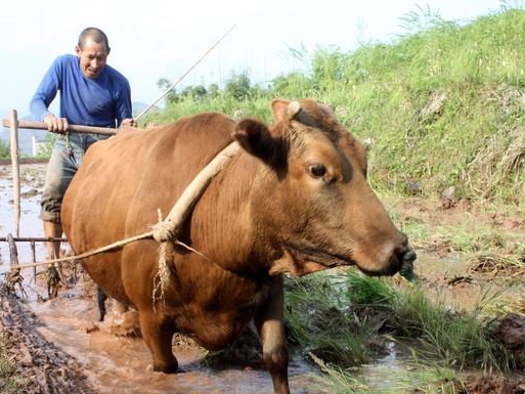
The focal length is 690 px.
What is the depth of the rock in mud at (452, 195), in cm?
939.8
